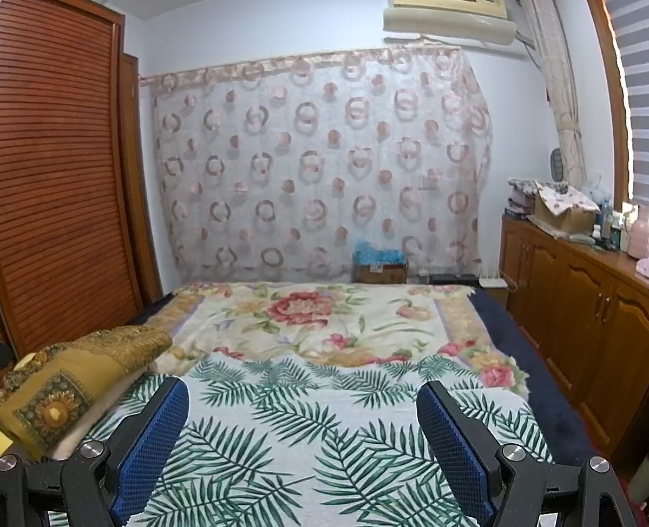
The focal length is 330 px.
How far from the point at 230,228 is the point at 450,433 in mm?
2249

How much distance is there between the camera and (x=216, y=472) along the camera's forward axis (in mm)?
287

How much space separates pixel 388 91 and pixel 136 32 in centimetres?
194.8

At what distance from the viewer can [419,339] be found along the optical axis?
1068 mm

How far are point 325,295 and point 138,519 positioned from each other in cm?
126.3

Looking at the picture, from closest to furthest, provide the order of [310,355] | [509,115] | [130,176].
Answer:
[310,355] < [130,176] < [509,115]

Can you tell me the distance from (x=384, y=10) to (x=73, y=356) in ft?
7.140

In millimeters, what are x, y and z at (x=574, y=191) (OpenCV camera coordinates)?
(1449, -445, 1503)

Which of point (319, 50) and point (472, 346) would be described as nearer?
point (472, 346)

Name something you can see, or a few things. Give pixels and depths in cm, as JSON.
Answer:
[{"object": "palm-leaf bedspread", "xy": [312, 501], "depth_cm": 25.6}]

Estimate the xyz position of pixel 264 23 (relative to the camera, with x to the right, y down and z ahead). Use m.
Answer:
(-0.366, -1.646, 1.817)

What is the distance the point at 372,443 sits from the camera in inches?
12.92

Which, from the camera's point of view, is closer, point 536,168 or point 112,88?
point 112,88

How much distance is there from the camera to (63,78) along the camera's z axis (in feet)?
2.550

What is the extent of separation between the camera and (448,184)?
2005 mm

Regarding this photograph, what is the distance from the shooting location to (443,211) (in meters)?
2.058

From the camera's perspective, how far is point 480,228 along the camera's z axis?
2085 millimetres

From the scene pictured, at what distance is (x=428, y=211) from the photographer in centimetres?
207.3
